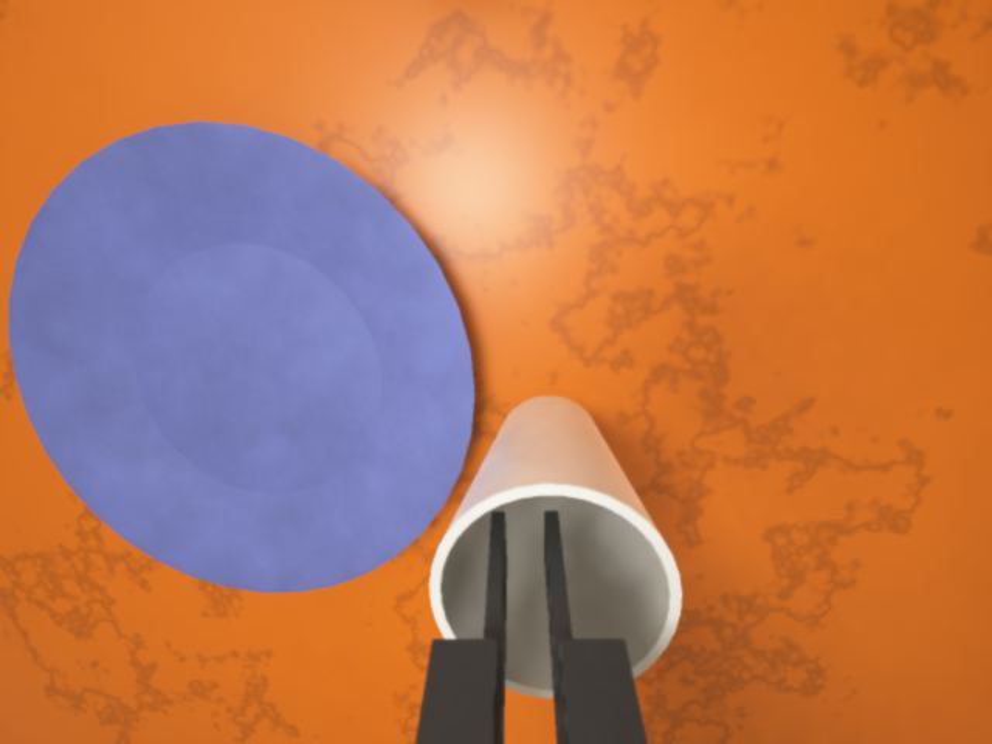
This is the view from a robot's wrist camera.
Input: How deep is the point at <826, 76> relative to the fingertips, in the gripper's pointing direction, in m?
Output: That'd be 0.11 meters.
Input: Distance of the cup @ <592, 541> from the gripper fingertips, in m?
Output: Around 0.05 meters, I'd say.
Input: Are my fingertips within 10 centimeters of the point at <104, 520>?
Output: no
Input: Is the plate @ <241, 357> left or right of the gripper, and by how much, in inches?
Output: About 5 inches left, I think.
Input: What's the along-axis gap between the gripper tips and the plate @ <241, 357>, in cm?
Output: 10 centimeters along the approach axis.
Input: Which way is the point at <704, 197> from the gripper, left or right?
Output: My answer: right.
